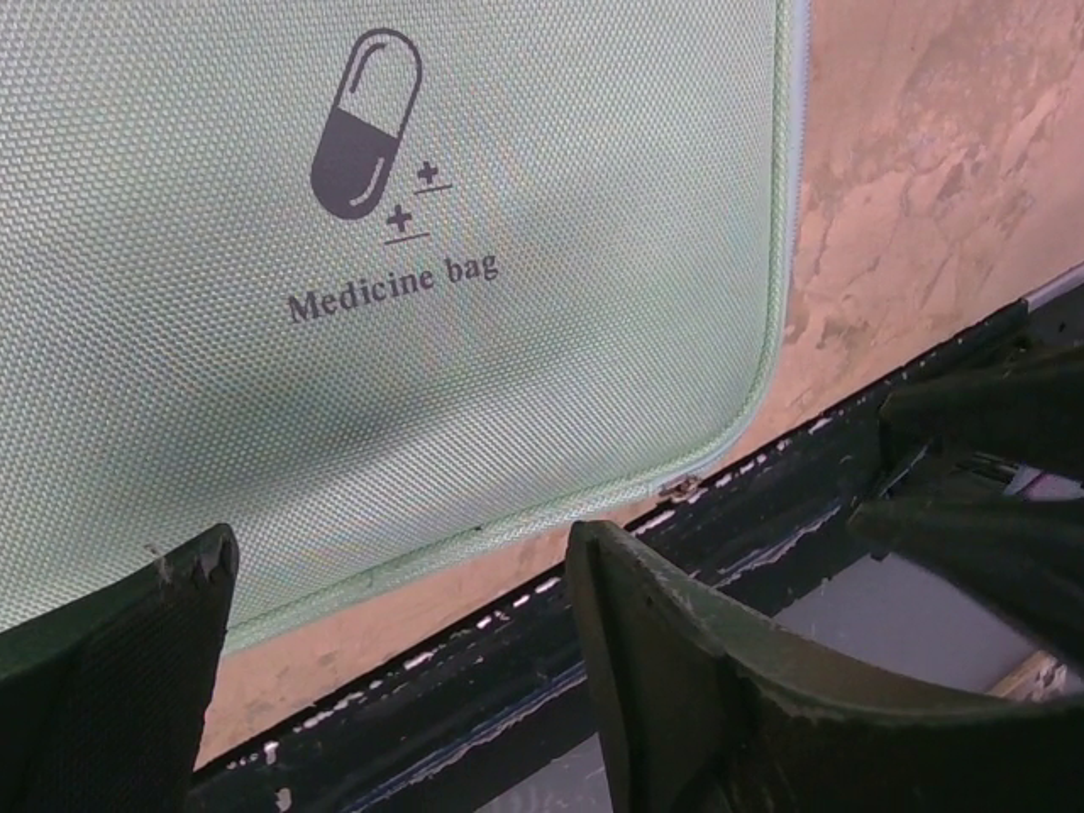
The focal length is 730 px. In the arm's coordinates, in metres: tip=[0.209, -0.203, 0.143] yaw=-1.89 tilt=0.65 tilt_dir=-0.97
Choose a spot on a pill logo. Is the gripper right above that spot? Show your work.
Pill logo: at (366, 122)
Where the gripper would land: (360, 469)
Gap right in the image ≈ 0.003 m
Gap up in the image ≈ 0.080 m
Image right, in the arm's axes = (cos(yaw), sin(yaw)) = (cos(-1.89), sin(-1.89)) = (-0.314, -0.949)
Image up, in the arm's axes = (-sin(yaw), cos(yaw)) = (0.949, -0.314)
Move = gap right × image right + gap up × image up = 0.003 × (-0.314, -0.949) + 0.080 × (0.949, -0.314) = (0.075, -0.028) m
Target = tip + move = (0.209, -0.203) + (0.075, -0.028) = (0.284, -0.231) m
Distance to move = √(0.075² + (-0.028)²) = 0.080 m
Lined up (within 0.02 m)? 0.080 ≥ 0.02, so no
